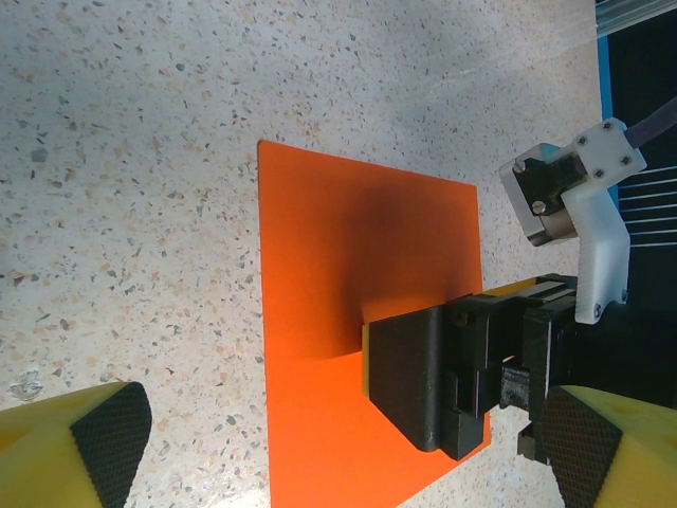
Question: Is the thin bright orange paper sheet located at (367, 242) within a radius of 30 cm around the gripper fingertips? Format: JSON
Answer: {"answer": true}

